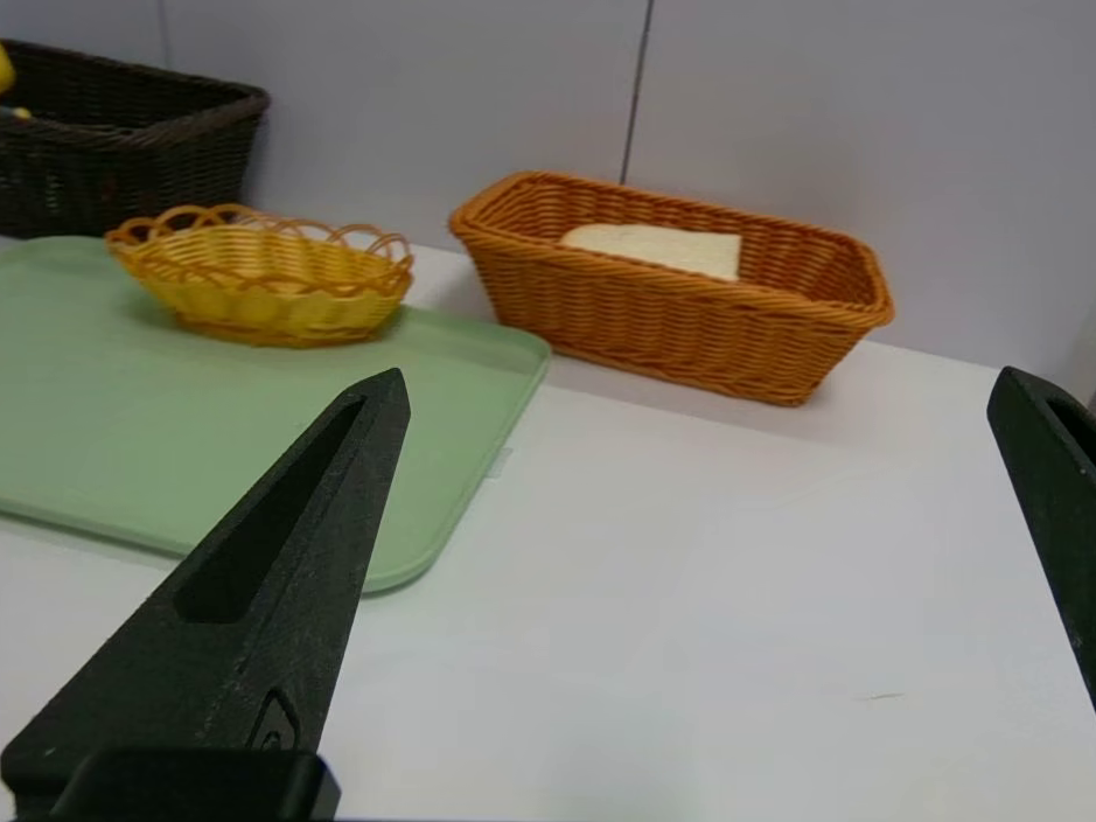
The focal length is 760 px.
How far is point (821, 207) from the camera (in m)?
0.613
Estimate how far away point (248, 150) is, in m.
0.619
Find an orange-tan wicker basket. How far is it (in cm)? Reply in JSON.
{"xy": [751, 336], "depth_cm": 48.0}
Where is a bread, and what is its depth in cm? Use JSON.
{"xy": [684, 249], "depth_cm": 56.7}
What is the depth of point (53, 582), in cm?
29.1
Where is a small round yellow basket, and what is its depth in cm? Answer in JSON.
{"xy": [264, 278], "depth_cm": 48.8}
